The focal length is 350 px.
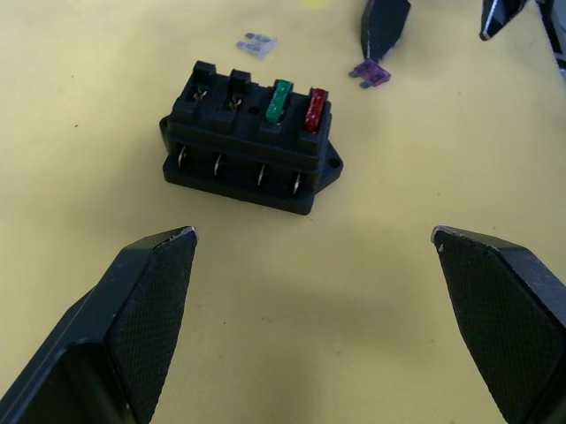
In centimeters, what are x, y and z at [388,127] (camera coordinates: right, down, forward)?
(5.7, -4.1, 17.9)

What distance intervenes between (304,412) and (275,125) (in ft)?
0.32

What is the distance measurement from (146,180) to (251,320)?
76mm

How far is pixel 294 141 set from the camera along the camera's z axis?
12.8cm

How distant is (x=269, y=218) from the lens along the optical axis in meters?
0.15

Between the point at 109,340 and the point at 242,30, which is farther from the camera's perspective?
the point at 242,30

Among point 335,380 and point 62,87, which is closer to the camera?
point 335,380

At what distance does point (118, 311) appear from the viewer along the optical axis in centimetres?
5.8

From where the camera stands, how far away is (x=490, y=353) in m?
0.07

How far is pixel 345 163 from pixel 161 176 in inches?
3.31

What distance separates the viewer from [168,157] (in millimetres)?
143

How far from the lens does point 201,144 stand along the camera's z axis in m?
0.13

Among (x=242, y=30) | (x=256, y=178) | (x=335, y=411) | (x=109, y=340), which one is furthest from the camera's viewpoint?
(x=242, y=30)

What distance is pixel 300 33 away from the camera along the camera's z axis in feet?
0.69

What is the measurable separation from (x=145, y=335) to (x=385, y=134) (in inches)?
5.87

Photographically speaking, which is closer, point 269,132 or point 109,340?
point 109,340

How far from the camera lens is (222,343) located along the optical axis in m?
0.11

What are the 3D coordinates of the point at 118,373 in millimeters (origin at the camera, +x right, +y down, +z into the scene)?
(-27, 29, 58)

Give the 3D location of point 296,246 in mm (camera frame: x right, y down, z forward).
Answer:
(7, 16, 140)

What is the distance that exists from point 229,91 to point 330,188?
0.198 feet

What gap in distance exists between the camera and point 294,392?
4.32 inches

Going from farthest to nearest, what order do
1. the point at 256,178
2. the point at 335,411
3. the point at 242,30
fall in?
the point at 242,30
the point at 256,178
the point at 335,411

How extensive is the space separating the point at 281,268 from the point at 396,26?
167mm
